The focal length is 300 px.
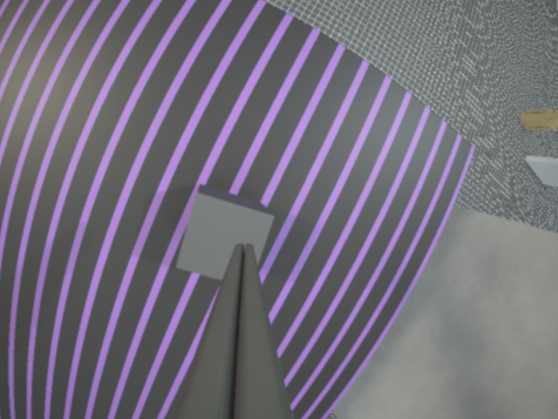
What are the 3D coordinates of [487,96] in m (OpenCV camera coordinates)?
(1.003, -0.530, 1.157)

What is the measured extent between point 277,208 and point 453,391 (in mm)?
508

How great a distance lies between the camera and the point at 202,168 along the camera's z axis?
22.8 centimetres

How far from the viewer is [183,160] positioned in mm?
223

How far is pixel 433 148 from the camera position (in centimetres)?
27.0

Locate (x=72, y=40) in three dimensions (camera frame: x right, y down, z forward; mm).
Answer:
(-170, -137, 182)

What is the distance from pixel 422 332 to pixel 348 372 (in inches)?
14.74

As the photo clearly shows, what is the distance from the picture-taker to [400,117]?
25.6 centimetres

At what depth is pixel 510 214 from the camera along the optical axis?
132.3 centimetres

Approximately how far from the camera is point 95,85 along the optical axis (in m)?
0.20

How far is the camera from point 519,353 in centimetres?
35.3

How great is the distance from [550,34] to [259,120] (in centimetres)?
237.3

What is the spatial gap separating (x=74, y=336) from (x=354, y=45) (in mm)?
1145

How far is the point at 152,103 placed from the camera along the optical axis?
0.21m
